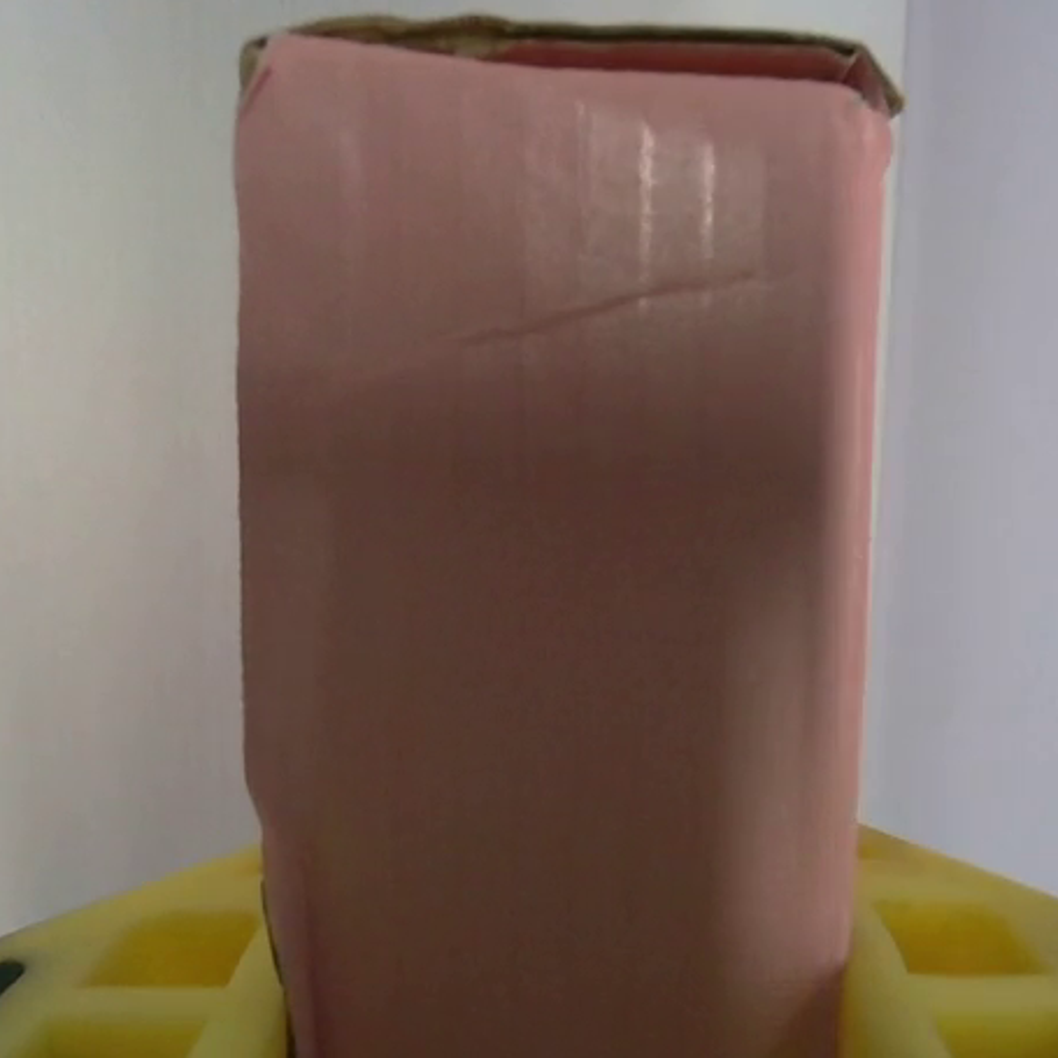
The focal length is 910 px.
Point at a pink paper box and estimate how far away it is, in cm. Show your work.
Pixel: (561, 524)
Opposite edges: (240, 537), (868, 537)
Apparent span = 868 − 240 = 628 px
True span ≈ 4.2 cm
Depth = focal length × true span / apparent span = 910 × 4.2 / 628 = 6.1 cm
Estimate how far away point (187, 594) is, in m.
0.188
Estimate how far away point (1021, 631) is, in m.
0.449
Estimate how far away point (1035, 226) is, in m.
0.420
